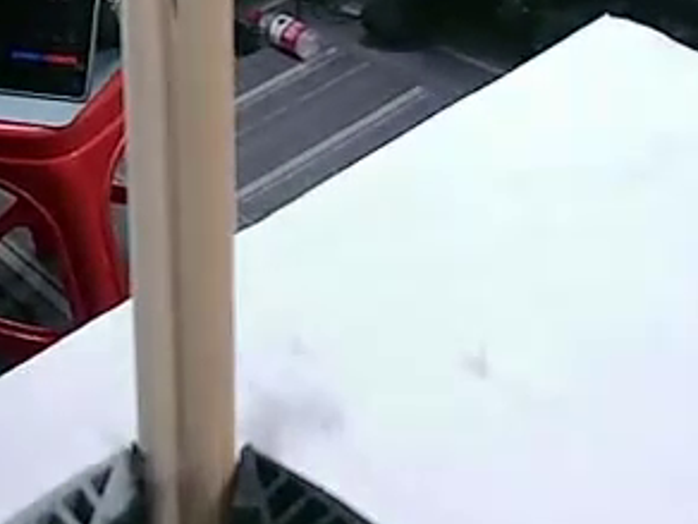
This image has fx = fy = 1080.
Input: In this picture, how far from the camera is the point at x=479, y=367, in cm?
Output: 50.2 centimeters.
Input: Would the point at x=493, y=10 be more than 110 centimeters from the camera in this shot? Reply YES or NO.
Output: YES.
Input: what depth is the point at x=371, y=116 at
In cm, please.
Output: 205.6 centimeters.
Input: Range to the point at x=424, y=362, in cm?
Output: 50.6 centimeters.
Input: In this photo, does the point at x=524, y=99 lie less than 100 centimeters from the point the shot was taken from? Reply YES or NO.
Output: YES.
